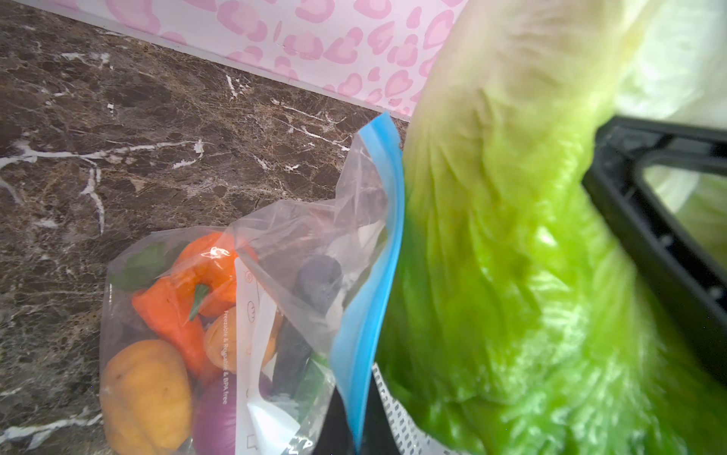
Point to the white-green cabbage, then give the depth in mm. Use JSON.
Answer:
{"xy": [511, 243], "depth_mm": 62}

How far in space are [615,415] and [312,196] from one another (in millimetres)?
400

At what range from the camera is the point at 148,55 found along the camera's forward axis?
357mm

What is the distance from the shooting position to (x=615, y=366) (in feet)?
0.214

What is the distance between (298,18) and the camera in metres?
0.430

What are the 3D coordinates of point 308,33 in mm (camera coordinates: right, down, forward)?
(-81, -324, 457)

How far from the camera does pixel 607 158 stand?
66mm

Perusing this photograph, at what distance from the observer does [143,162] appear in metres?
0.308

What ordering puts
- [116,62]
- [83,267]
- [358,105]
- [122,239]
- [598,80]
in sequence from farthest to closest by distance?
1. [358,105]
2. [116,62]
3. [122,239]
4. [83,267]
5. [598,80]

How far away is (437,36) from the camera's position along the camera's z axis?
535mm

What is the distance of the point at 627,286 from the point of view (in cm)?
6.7

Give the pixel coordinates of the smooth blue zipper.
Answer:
(394,220)

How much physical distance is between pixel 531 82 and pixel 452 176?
0.029 metres

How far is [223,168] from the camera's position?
1.184 feet

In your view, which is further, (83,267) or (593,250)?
(83,267)

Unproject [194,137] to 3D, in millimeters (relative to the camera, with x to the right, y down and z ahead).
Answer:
(-221, -117, 353)

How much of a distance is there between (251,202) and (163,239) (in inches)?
4.48

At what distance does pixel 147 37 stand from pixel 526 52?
503 millimetres

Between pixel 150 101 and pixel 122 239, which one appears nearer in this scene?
pixel 122 239
